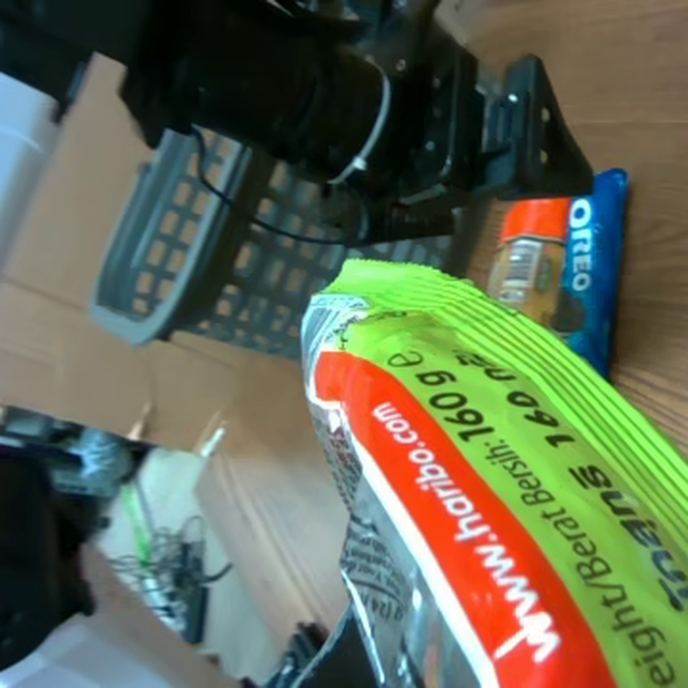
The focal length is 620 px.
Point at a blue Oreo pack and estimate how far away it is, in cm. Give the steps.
Position in the image: (599, 211)
Edges: (563, 266), (618, 273)
Span in the image = sqrt((618 - 563)^2 + (273 - 266)^2) = 55 px
Physical span ≈ 4.4 cm
Depth = focal length * physical span / span in the image = 620 * 4.4 / 55 = 49.6 cm
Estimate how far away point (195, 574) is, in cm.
268.3
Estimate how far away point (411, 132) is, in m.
0.28
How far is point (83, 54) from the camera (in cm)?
20.0
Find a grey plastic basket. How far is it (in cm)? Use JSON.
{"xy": [203, 276], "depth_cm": 44.5}
